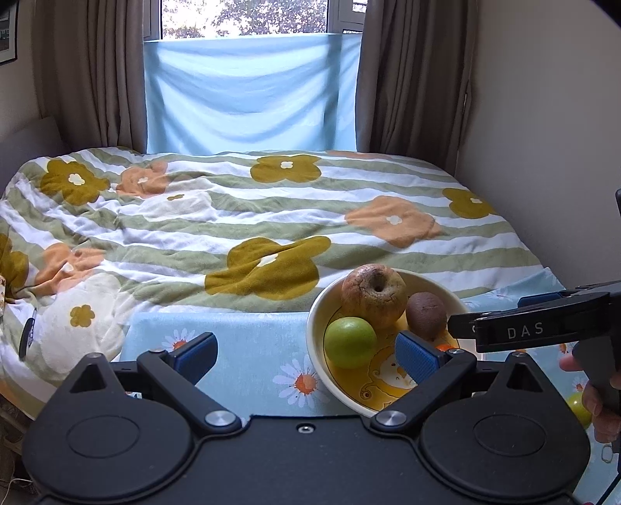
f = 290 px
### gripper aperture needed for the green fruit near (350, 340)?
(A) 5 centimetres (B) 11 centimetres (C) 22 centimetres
(A) 5 centimetres

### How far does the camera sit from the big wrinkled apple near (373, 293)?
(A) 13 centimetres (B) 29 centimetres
(B) 29 centimetres

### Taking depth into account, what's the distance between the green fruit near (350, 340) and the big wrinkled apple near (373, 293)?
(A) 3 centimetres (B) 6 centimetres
(B) 6 centimetres

